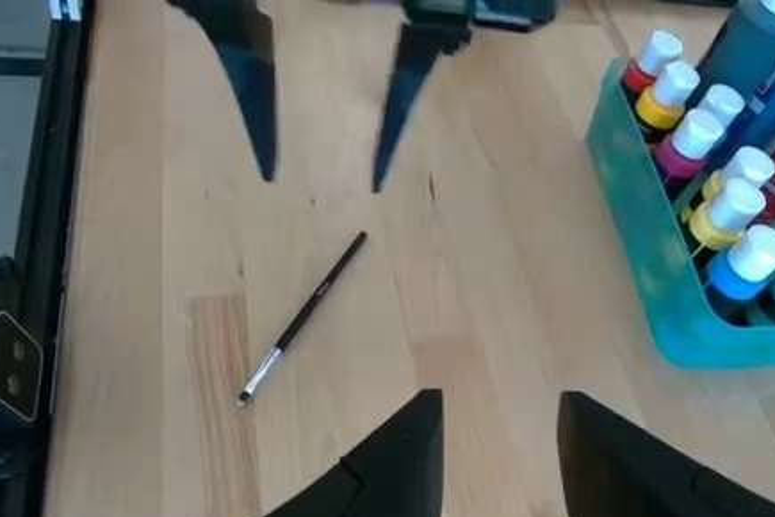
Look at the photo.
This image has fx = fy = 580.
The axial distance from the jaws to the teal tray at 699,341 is 0.243 m.
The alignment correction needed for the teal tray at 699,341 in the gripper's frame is 0.145 m right and 0.088 m down.
